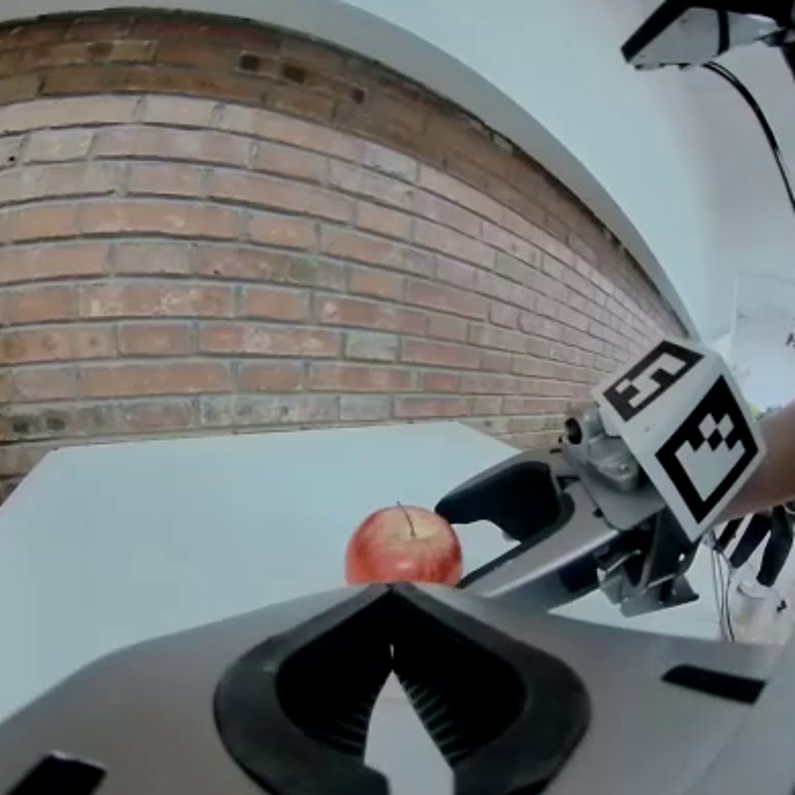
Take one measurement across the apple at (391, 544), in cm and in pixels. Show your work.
Real size ≈ 7.1 cm
Edge pixels: (349, 543), (459, 546)
Apparent size = sqrt((459 - 349)^2 + (546 - 543)^2) = 110 px
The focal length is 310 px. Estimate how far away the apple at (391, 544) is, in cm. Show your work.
Distance = focal length * real size / apparent size = 310 * 7.1 / 110 = 20.0 cm
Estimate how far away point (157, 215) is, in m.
0.314
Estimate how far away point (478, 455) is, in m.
0.564
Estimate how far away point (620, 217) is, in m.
0.690
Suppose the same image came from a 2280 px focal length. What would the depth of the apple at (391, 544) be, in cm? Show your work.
Distance = focal length * real size / apparent size = 2280 * 7.1 / 110 = 147.2 cm
